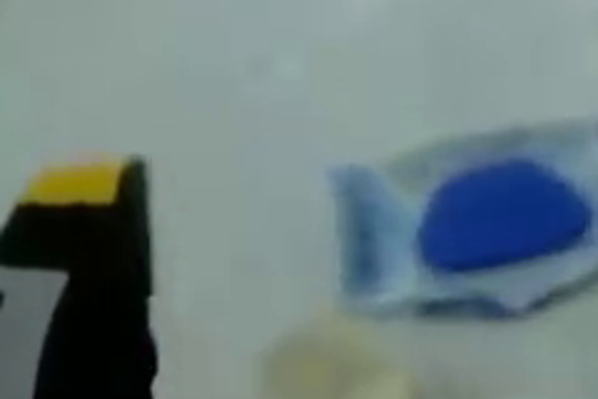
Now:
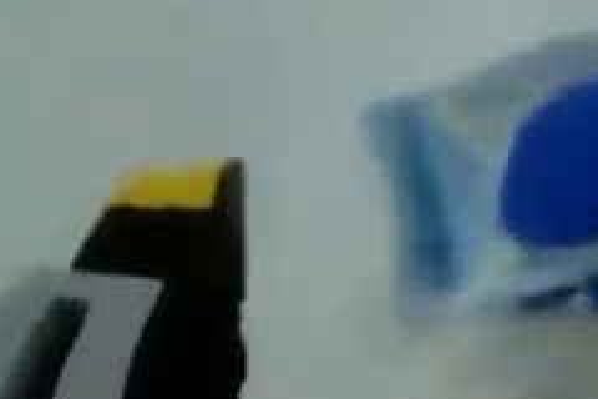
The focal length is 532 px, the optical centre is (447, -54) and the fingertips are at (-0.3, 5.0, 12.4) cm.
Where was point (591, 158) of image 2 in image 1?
[484, 213]
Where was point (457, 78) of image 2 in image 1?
[393, 157]
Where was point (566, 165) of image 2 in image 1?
[467, 217]
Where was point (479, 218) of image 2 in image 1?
[401, 250]
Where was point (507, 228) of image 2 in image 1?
[418, 256]
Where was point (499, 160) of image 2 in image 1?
[418, 213]
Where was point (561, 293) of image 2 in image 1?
[453, 305]
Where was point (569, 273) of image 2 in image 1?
[460, 292]
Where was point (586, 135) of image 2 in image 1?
[484, 197]
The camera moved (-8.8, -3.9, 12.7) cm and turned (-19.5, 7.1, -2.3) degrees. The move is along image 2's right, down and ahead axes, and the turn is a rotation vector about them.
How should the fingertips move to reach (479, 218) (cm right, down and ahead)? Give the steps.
Match in image 1: (401, 250)
Lens distortion: too large to triangulate
Depth by eye ≈ 21.0 cm
Right of the camera ≈ 1.4 cm
Down from the camera ≈ 11.9 cm
Offset = (right, down, depth) − fingertips = (1.4, 11.9, 21.0) − (-0.3, 5.0, 12.4) = (1.7, 6.9, 8.6) cm
Would the fingertips close on that exact spot? no
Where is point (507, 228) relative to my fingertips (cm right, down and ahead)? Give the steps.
Match in image 1: (418, 256)
Lens distortion: too large to triangulate
Depth by eye ≈ 20.6 cm
Right of the camera ≈ 2.6 cm
Down from the camera ≈ 12.2 cm
Offset = (right, down, depth) − fingertips = (2.6, 12.2, 20.6) − (-0.3, 5.0, 12.4) = (2.9, 7.2, 8.2) cm
Would the fingertips close on that exact spot? no
